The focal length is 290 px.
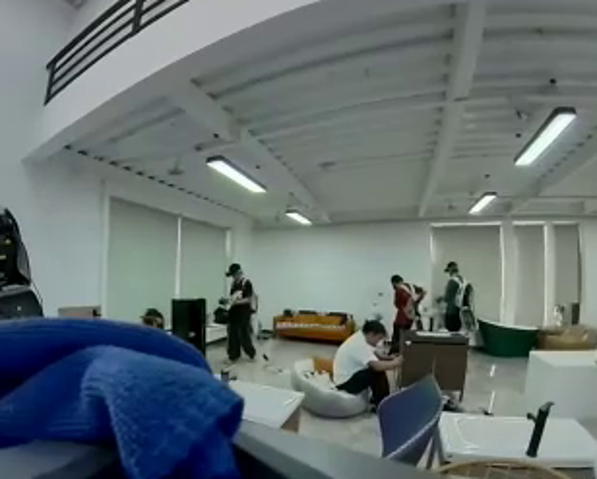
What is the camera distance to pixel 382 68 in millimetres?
2120

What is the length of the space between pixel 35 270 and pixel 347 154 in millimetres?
3844

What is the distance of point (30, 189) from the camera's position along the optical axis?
7.331 ft

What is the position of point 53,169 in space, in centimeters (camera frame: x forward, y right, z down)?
(250.7, -266.0, -90.0)

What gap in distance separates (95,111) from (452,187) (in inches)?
195.79

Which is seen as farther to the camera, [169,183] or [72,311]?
[169,183]

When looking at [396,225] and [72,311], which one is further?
[396,225]

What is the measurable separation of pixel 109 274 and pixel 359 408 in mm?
3513

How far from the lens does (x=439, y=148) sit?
330.6cm

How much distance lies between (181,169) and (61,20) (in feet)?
8.835

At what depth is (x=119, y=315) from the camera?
11.469ft

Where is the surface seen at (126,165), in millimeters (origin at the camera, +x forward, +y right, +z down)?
(3417, -2203, -1059)

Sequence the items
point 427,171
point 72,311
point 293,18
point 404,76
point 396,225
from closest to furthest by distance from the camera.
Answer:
point 293,18 < point 404,76 < point 72,311 < point 427,171 < point 396,225

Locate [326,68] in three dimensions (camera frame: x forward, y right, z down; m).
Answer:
(2.090, 0.259, -1.223)

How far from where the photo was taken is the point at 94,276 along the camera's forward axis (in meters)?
3.013

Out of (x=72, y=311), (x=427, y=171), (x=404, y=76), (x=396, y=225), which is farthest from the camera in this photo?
(x=396, y=225)

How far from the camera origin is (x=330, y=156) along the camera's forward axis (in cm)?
370.8

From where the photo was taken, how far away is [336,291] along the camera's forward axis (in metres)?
6.033

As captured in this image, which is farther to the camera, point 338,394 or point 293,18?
point 338,394

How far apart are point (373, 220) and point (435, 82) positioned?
13.010 feet

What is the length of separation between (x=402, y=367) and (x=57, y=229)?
172.99 inches

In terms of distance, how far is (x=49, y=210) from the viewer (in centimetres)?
245.6

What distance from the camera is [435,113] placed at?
2752mm
